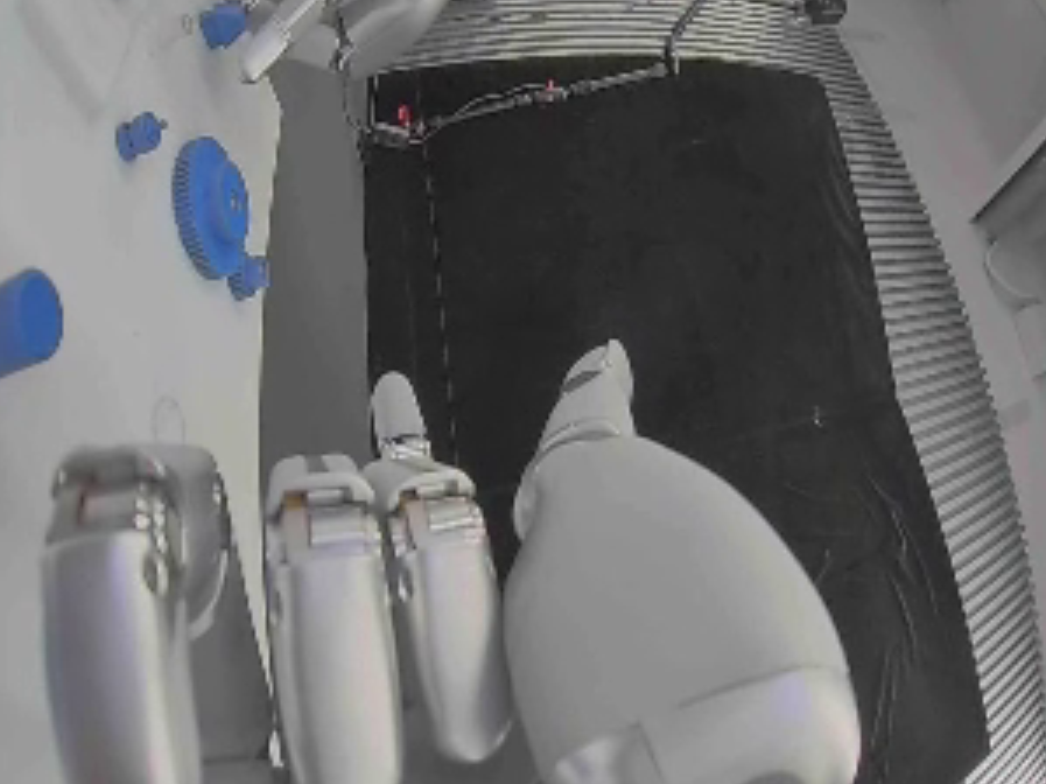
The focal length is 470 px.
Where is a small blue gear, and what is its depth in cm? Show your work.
Location: (211, 197)
Edge pixels: (209, 138), (209, 278)
Size in the image = 278 - 138 = 140 px
Real size: about 6.1 cm
Depth = focal length * real size / size in the image = 470 * 6.1 / 140 = 20.5 cm
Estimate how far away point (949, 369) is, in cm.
117.0
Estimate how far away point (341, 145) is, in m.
0.55
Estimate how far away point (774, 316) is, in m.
1.05
